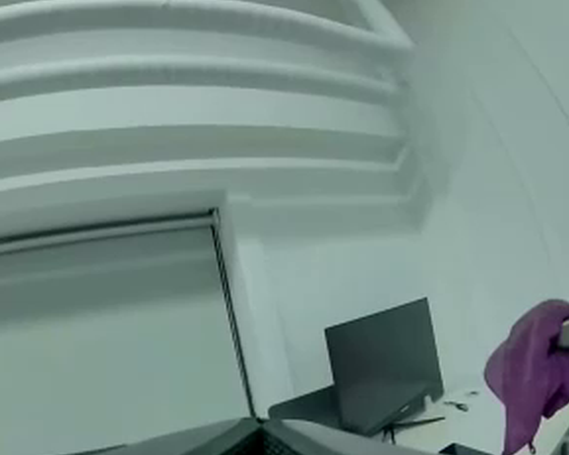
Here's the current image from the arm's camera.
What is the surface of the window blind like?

It looks smooth and plain.

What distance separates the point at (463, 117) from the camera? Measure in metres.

1.350

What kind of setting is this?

An indoor room with a desk

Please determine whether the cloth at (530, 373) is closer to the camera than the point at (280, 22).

Yes.

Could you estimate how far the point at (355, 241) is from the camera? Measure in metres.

1.319

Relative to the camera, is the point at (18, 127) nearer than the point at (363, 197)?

Yes.

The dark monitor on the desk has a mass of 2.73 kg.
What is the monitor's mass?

2.73 kg

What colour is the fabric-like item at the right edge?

It is purple.

